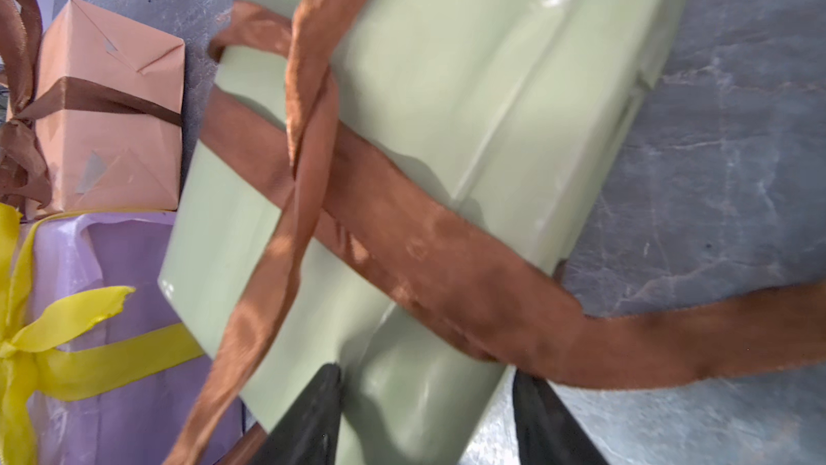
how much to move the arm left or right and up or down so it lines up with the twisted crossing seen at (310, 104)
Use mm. 29 millimeters to the left, 67 millimeters up.
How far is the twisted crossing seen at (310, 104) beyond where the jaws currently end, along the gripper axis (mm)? 22 millimeters.
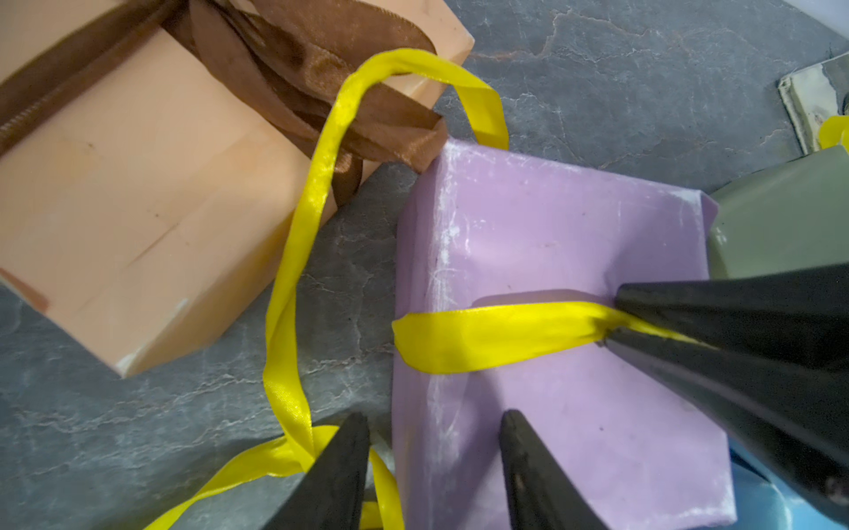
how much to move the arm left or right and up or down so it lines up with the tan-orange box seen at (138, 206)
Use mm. 85 millimeters to the left, 62 millimeters up.
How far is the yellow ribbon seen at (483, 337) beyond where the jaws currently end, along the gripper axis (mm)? 9 millimeters.
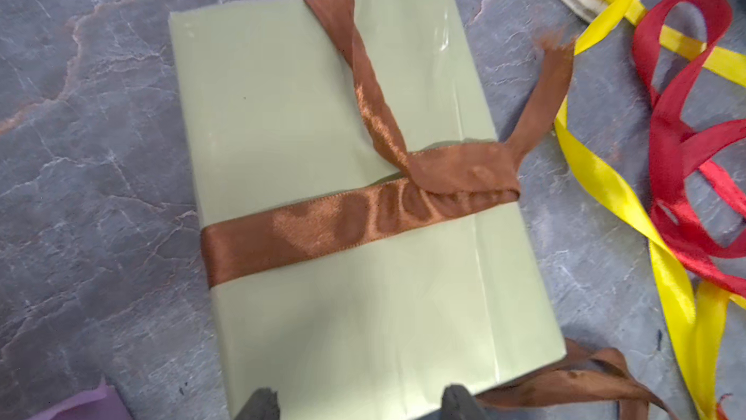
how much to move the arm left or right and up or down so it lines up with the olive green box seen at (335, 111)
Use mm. 7 millimeters to the left, 52 millimeters up.
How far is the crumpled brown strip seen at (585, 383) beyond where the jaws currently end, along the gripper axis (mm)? 78 millimeters.
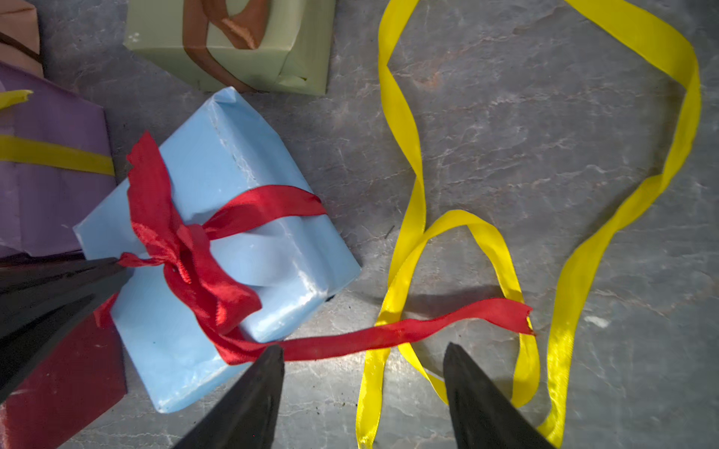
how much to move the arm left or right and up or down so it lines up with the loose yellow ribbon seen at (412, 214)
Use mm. 39 millimeters to the right, 0 millimeters up.
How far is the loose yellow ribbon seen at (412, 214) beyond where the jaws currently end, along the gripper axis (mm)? 119 millimeters.
